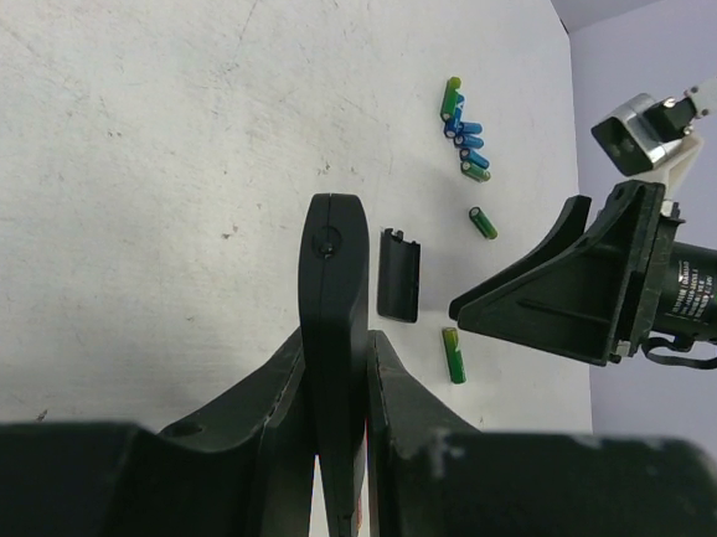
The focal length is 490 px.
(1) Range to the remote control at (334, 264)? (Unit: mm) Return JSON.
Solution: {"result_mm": 92}
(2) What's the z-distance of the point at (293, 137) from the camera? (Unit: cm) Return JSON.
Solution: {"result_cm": 25.6}
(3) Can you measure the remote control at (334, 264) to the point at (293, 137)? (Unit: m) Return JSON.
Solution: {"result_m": 0.180}
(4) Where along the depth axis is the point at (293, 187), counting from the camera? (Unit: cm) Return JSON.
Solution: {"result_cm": 25.2}
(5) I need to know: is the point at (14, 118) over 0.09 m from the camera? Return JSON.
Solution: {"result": true}
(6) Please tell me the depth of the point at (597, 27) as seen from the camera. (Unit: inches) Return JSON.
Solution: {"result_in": 33.3}
